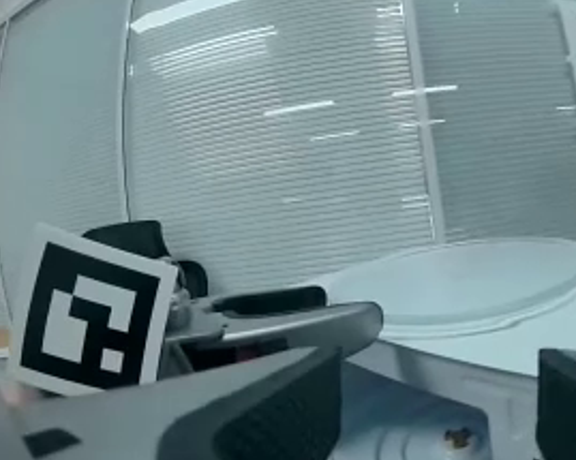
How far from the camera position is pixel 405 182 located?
0.903 metres

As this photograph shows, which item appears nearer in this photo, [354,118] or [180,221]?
[354,118]

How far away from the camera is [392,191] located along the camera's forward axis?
3.016ft

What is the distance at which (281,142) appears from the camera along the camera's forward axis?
40.67 inches

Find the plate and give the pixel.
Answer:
(470, 268)

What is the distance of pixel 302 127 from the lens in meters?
1.004

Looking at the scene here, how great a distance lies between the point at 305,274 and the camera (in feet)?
3.416

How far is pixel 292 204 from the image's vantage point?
3.400 feet

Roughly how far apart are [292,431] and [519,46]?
1.124 m

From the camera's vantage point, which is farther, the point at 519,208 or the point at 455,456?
the point at 519,208

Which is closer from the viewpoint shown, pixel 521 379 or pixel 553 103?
pixel 521 379

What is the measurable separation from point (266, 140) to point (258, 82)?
0.644 ft

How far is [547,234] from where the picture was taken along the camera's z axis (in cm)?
75.7

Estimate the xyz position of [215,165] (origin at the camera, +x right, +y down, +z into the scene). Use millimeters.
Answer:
(-243, -204, 1124)

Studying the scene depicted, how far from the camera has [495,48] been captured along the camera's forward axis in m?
0.756

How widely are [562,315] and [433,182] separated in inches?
30.92

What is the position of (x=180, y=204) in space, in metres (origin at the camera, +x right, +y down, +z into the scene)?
(-0.365, -0.082, 1.185)

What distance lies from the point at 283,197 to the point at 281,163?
0.106 m
